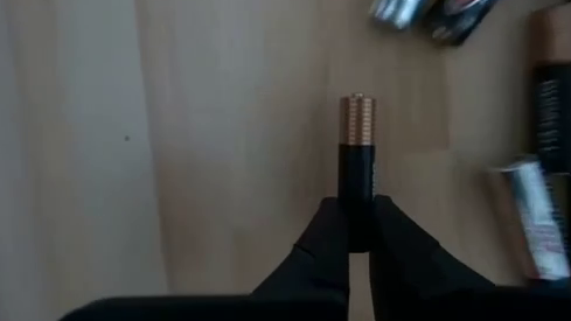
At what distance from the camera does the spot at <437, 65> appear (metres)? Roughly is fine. 0.11 m.
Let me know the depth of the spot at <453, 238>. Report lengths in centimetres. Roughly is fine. 12 cm.
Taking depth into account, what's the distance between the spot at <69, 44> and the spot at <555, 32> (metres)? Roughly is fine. 0.14 m.
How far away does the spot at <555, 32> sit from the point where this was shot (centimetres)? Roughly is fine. 10 cm.
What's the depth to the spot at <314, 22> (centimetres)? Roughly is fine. 11 cm.
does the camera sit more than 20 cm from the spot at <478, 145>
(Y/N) N.
